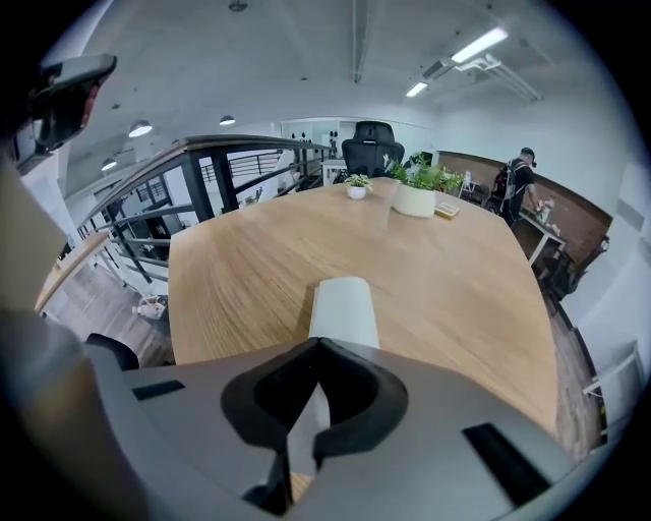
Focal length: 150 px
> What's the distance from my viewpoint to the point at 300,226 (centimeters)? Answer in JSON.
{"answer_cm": 33.4}
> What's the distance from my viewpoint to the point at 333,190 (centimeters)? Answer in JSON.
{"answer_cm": 59.2}
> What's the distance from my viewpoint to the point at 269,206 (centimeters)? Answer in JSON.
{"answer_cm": 46.7}
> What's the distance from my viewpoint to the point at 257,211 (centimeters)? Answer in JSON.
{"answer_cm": 43.4}
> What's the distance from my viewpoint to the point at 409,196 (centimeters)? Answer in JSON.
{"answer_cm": 36.2}
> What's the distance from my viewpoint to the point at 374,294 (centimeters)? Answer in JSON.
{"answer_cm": 18.5}
